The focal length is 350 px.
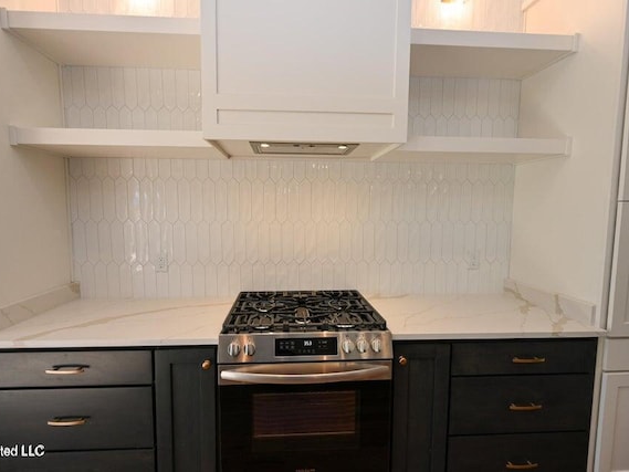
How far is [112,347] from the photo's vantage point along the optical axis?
4.15 ft

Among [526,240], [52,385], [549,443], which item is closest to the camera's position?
[52,385]

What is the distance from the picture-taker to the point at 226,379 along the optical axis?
1281 millimetres

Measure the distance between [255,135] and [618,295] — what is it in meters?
1.59

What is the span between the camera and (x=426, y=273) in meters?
2.03

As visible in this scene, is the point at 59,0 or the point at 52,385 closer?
the point at 52,385

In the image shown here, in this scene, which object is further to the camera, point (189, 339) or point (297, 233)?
point (297, 233)

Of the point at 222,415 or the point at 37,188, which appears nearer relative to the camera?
the point at 222,415

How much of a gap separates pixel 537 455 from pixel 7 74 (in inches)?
106

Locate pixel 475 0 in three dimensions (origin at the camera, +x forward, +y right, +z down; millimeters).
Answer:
(1909, 870, -1275)

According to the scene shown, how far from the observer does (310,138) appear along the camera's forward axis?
1.36m

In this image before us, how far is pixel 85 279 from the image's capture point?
1.82 m

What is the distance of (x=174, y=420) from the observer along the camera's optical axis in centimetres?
132

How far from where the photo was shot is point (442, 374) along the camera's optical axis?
4.63ft

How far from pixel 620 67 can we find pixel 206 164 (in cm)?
183

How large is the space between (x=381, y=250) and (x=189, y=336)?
1136 mm

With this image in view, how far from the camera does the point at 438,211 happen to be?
2.00m

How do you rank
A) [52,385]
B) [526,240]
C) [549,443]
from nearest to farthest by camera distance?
[52,385]
[549,443]
[526,240]

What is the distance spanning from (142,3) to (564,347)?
2.54 m

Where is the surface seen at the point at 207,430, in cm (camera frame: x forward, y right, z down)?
(133, -42, 76)

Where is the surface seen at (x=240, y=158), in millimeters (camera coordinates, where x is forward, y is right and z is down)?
(1856, -402, -418)

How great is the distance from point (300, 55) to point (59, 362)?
4.78ft

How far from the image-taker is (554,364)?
1456 millimetres
